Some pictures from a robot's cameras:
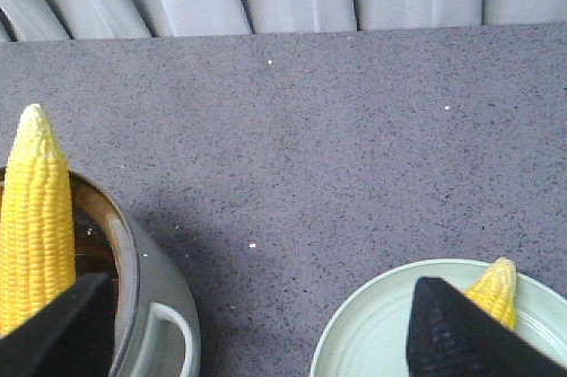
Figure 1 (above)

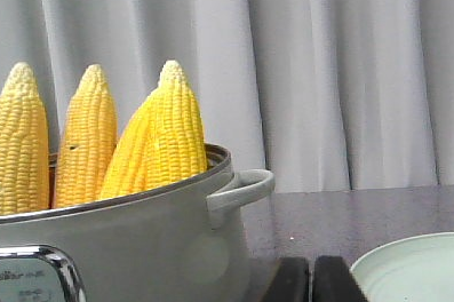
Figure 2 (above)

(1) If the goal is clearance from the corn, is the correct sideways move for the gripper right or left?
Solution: right
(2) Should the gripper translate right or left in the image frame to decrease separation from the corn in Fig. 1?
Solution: left
